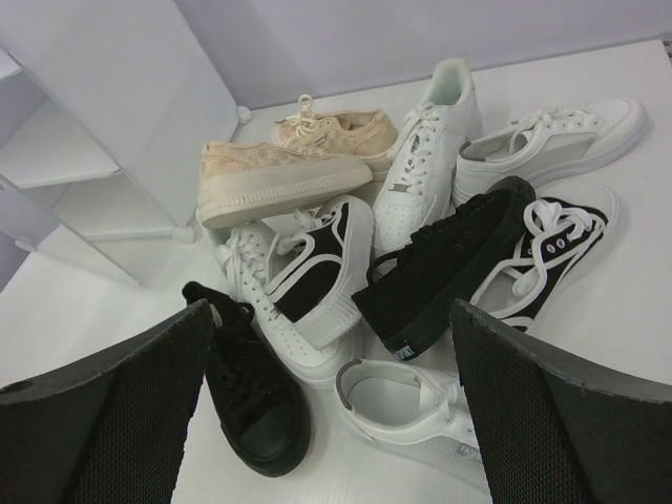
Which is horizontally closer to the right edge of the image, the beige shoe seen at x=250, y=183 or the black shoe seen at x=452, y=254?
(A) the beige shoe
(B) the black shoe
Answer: (B)
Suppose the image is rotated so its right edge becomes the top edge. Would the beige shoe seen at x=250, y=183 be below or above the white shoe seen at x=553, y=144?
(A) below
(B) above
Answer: (A)
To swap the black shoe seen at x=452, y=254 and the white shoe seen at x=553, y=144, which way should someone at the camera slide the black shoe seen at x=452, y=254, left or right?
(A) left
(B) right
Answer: (B)
